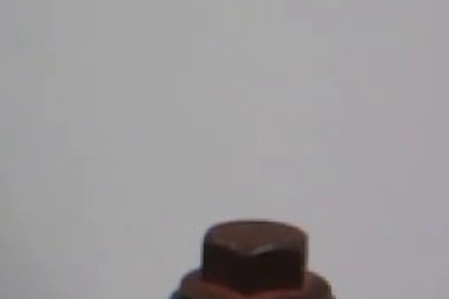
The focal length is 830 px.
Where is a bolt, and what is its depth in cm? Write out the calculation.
Location: (249, 256)
Edge pixels: (202, 257), (305, 257)
Size in the image = 305 - 202 = 103 px
Actual size ≈ 1.3 cm
Distance from the camera = focal length * actual size / size in the image = 830 * 1.3 / 103 = 10.5 cm
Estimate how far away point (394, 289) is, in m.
0.638
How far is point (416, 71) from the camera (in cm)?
60.3
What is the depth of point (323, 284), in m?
0.114
